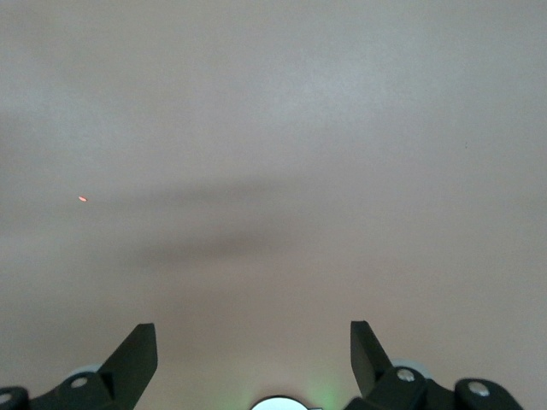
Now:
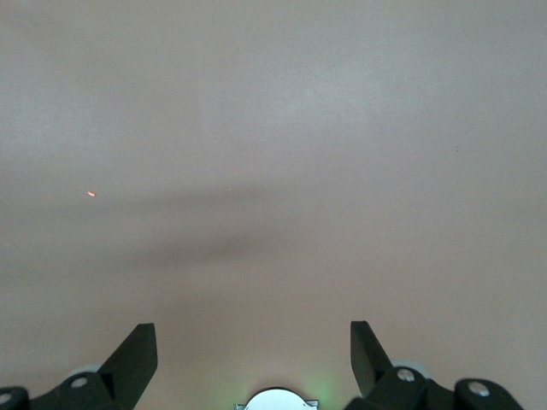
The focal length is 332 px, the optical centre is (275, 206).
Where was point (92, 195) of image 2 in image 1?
[83, 199]
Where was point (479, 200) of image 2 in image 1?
[490, 199]
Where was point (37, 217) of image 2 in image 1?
[27, 223]
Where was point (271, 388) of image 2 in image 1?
[273, 396]
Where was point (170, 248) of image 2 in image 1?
[166, 254]
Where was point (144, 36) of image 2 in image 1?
[133, 32]
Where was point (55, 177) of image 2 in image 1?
[44, 181]
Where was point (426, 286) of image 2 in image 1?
[434, 290]
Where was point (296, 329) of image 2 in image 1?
[298, 335]
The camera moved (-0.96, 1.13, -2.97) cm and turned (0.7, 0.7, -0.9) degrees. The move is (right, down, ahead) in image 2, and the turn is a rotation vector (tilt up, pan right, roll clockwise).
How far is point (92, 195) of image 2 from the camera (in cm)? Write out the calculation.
Same point in image 1: (83, 199)
Lens distortion: small
Without the rotation = (83, 199) rotated by (-0.7, -0.7, 0.9) degrees = (78, 200)
Disparity in x = 78 - 92 = -14 px
Pixels from centre = 78 - 275 = -197 px
Depth = (focal length * move right - pixels from centre * move ahead) / disparity = (332 * (-0.96) - (-197) * (-2.97)) / (-14) = (-318.72 - 585.09) / (-14) = -903.81 / (-14) = 64.6 cm
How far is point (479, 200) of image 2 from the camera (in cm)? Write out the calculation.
Same point in image 1: (490, 199)
Lens distortion: small
Without the rotation = (490, 199) rotated by (-0.7, -0.7, 0.9) degrees = (484, 206)
Disparity in y = 206 - 200 = 6 px, too small to triangulate
Depth by eye: about 63.1 cm
